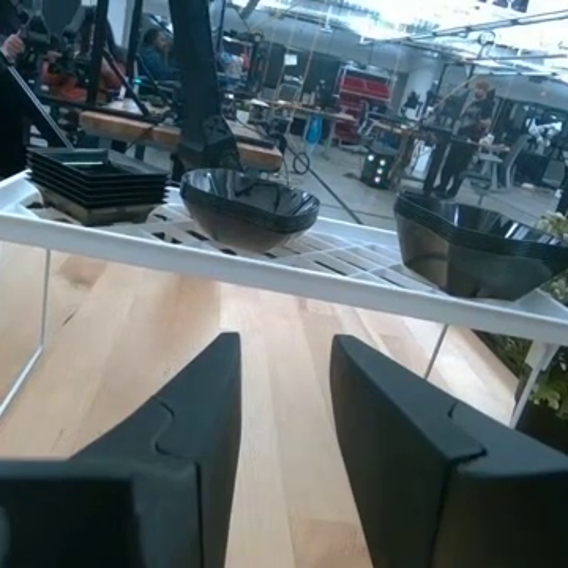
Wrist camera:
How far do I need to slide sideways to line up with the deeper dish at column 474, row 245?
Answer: Roughly 4.8 in right.
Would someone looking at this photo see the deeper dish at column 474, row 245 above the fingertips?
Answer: Yes.
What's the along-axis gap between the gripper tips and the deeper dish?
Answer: The deeper dish: 7.1 in.
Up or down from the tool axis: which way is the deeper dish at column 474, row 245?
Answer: Move the gripper down.
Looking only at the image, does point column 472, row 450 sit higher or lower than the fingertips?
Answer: In the image, point column 472, row 450 appears lower than the fingertips.
